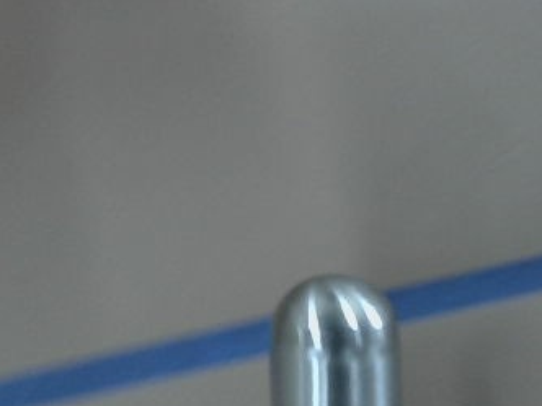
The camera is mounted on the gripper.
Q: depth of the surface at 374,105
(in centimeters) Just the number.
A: 25.8
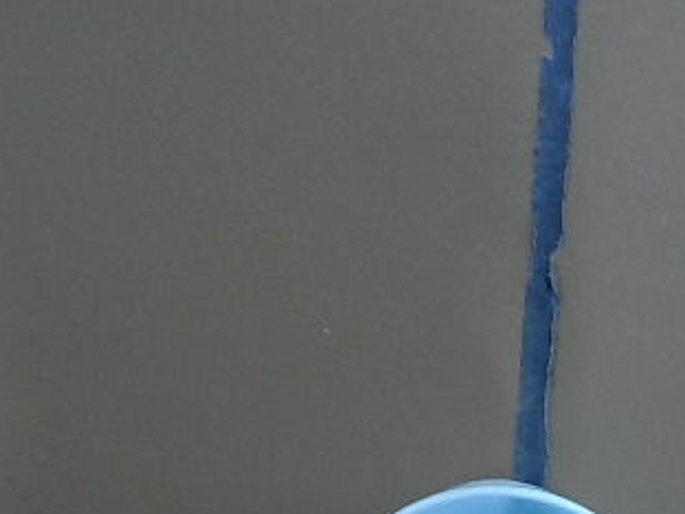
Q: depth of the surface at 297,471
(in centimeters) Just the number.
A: 28.2
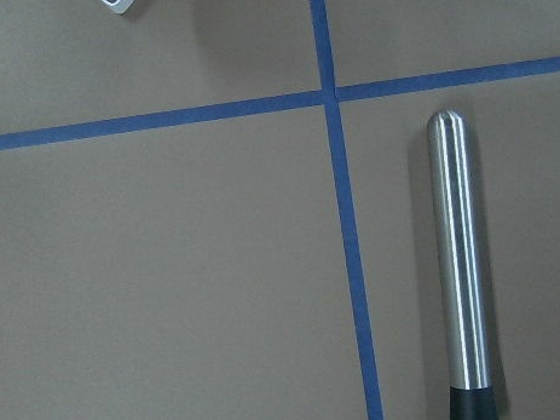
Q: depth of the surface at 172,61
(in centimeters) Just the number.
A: 37.7
